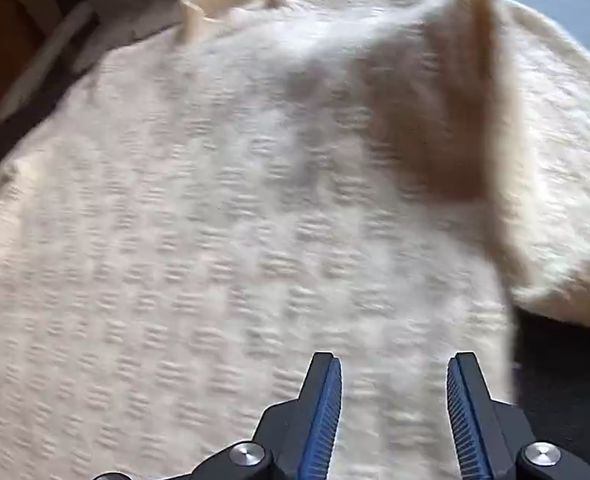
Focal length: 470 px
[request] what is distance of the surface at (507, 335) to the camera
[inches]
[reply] Approximately 6.6 inches.
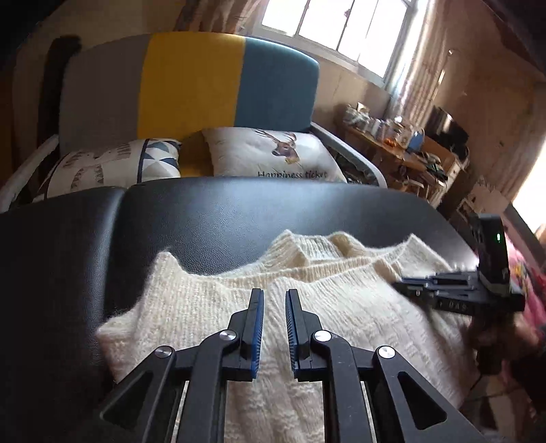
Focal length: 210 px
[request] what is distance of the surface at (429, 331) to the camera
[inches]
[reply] Approximately 6.7 inches.
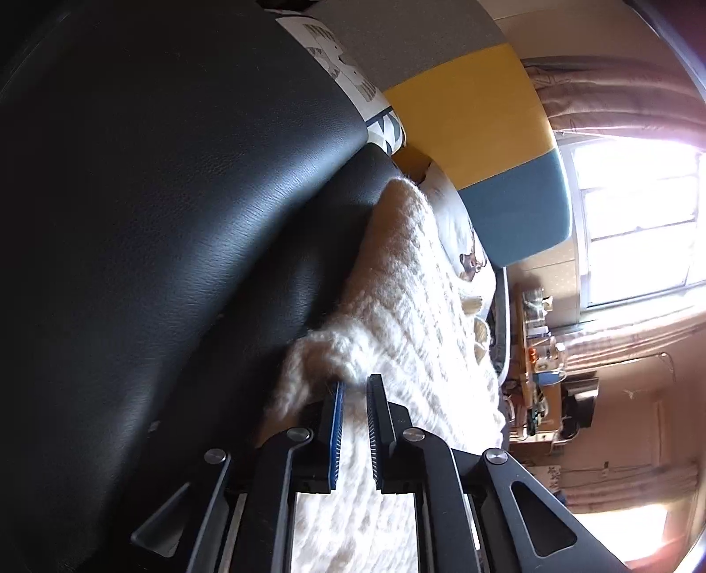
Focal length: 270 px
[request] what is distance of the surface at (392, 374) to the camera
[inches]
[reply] Approximately 6.0 inches.
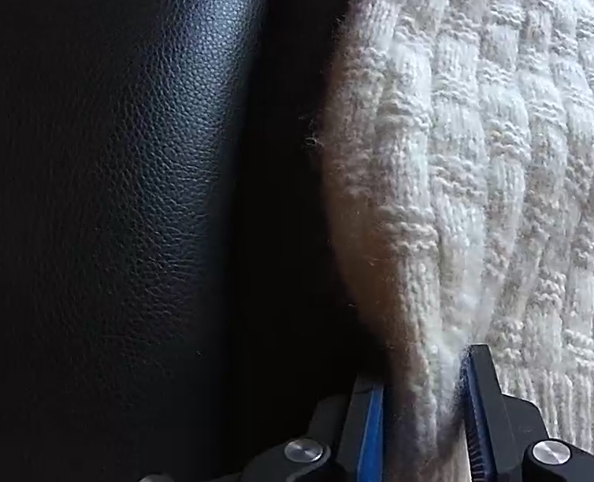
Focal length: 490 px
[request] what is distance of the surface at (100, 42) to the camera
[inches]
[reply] Approximately 6.1 inches.
